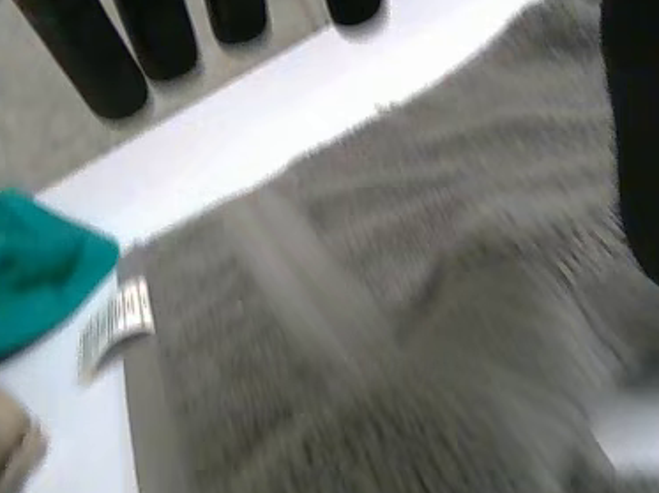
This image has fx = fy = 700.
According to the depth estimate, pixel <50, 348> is 34.9 cm from the camera.
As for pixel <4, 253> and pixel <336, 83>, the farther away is pixel <336, 83>.
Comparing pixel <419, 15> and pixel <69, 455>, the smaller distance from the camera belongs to pixel <69, 455>.
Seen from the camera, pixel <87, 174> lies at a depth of 61.0 cm.
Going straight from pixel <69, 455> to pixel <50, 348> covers 9.1 cm.
